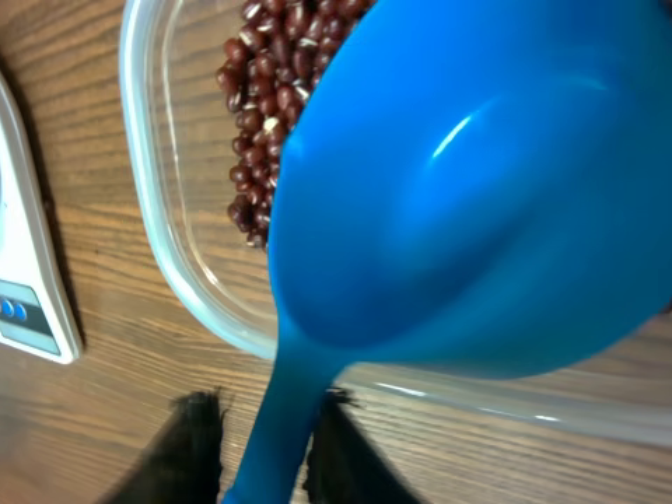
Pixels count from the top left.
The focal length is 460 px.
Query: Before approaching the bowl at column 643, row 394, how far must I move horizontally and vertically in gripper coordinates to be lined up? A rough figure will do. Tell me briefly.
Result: You'd move 127 mm right and 38 mm down.
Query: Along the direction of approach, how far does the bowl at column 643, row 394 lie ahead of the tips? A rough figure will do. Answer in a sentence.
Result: The bowl at column 643, row 394 lies ahead of the gripper tips, along the gripper axis, by 50 mm.
